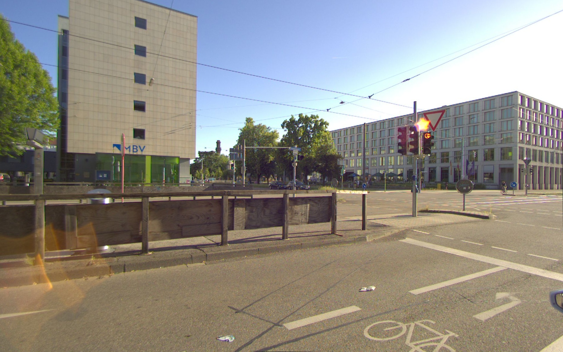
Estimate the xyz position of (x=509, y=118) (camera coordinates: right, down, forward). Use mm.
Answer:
(55141, -14005, 70527)

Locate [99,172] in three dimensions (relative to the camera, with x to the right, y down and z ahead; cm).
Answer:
(-1892, -53, 2967)

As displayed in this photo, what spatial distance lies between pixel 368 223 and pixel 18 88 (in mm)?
29624

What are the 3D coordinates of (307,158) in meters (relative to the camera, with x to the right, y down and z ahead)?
(5.04, -3.98, 61.72)

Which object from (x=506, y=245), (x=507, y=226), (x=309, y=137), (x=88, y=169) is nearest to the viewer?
(x=506, y=245)

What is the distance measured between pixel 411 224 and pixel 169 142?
3466 cm

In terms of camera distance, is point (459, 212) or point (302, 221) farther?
point (459, 212)

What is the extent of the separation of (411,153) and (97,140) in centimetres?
3492

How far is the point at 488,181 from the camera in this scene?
74.4m

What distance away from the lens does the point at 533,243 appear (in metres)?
6.91

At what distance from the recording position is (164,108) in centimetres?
3724

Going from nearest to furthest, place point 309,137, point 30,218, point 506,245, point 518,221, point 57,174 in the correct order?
point 30,218
point 506,245
point 518,221
point 57,174
point 309,137

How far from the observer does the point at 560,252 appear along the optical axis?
6148mm

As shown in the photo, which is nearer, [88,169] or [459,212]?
[459,212]

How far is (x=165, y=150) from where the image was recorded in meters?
37.3

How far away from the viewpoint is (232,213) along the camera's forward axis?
19.1ft

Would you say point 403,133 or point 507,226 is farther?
point 403,133

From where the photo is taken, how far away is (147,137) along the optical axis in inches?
1424

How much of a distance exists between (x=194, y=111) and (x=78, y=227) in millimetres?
37026

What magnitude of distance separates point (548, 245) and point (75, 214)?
982cm

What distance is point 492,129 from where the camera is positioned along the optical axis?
242 feet

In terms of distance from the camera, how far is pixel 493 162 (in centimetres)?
7326

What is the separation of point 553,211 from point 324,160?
47.5m
